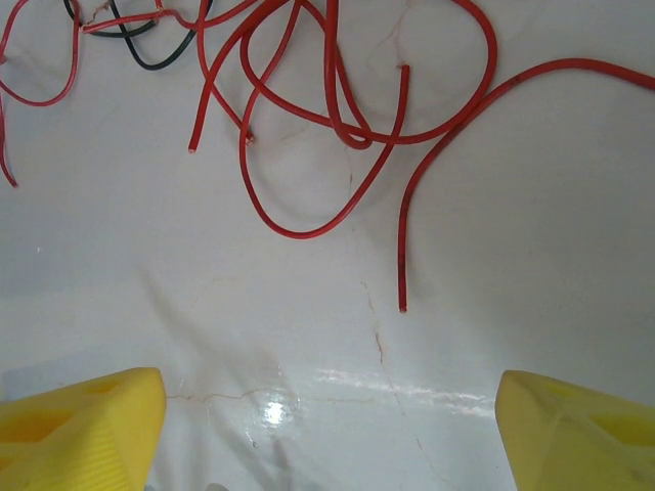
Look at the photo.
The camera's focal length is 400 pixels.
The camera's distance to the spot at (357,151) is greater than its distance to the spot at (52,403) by 105 millimetres.
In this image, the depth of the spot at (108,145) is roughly 277 millimetres.
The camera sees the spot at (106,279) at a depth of 286 millimetres.
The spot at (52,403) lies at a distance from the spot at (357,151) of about 142 millimetres.
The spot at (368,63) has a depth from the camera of 174 millimetres.
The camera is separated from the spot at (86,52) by 286 millimetres.
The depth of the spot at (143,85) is 254 millimetres.
